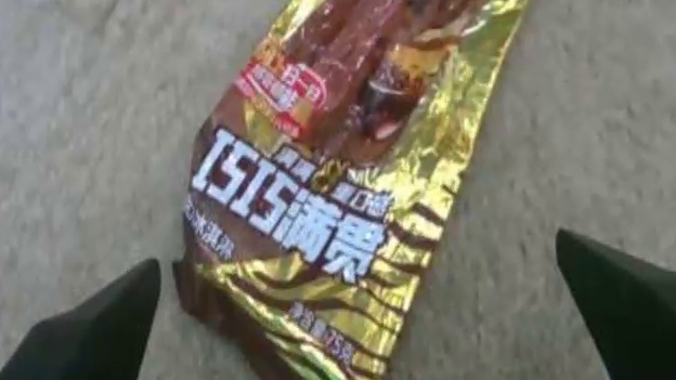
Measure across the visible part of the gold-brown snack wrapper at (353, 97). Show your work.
Real size ≈ 7.3 cm
Endpoints: (250, 58), (475, 143)
Size in pixels = √((475 - 250)² + (143 - 58)²) = 241 px
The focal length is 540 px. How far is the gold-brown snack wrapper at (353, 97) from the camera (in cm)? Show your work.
Distance = focal length · real size / size in pixels = 540 · 7.3 / 241 = 16.4 cm
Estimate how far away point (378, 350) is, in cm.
14.8
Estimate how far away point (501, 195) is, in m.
0.17
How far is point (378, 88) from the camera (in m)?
0.17
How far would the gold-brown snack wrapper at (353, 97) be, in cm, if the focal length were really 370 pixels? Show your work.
Distance = focal length · real size / size in pixels = 370 · 7.3 / 241 = 11.2 cm
